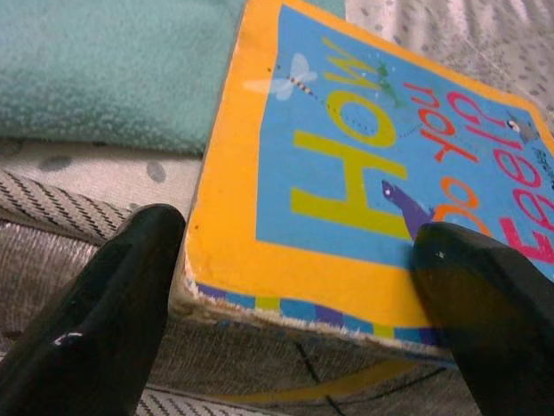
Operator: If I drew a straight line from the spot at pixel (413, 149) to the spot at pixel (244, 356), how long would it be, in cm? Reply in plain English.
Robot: Measured point to point, the spot at pixel (413, 149) and the spot at pixel (244, 356) are 10.0 centimetres apart.
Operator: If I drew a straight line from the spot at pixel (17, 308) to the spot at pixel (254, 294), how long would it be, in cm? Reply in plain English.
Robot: Measured point to point, the spot at pixel (17, 308) and the spot at pixel (254, 294) are 6.6 centimetres apart.
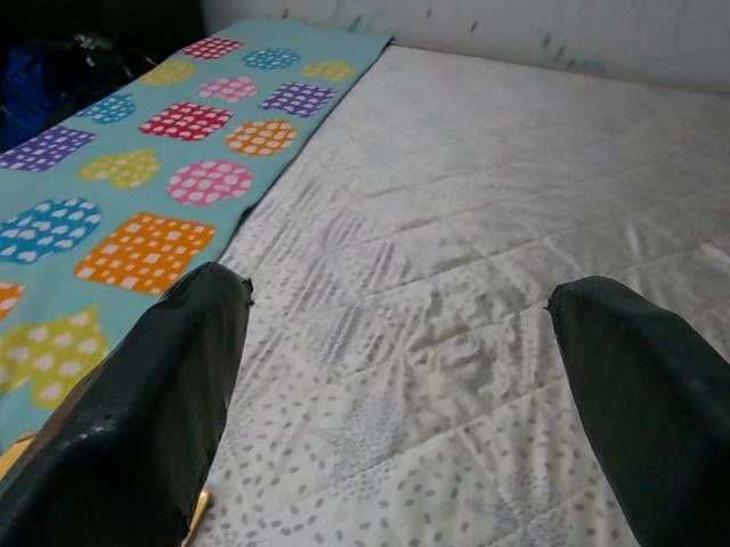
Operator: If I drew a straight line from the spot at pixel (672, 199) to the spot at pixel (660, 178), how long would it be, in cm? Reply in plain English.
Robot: Measured point to point, the spot at pixel (672, 199) and the spot at pixel (660, 178) are 6.6 centimetres apart.
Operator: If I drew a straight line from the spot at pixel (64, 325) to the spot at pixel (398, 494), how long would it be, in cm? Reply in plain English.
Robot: Measured point to point, the spot at pixel (64, 325) and the spot at pixel (398, 494) are 39.7 centimetres apart.
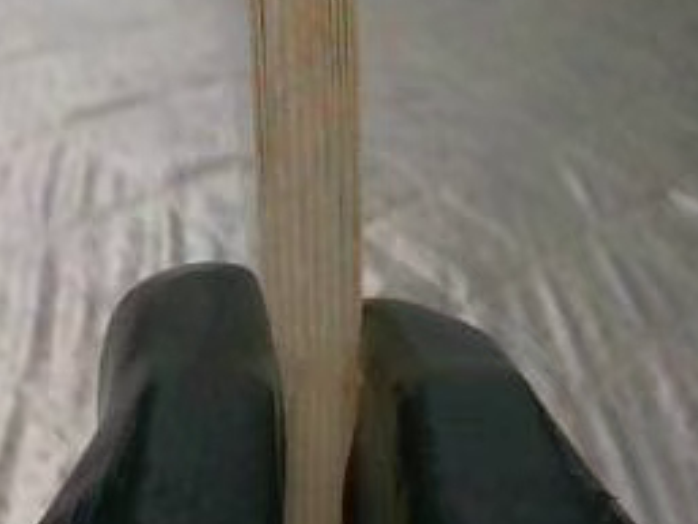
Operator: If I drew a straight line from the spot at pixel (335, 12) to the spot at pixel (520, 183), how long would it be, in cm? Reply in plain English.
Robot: Measured point to point, the spot at pixel (335, 12) and the spot at pixel (520, 183) are 79.1 centimetres apart.
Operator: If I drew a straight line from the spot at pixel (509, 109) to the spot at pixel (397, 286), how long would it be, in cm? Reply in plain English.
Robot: Measured point to point, the spot at pixel (509, 109) and the spot at pixel (397, 286) are 30.8 centimetres apart.
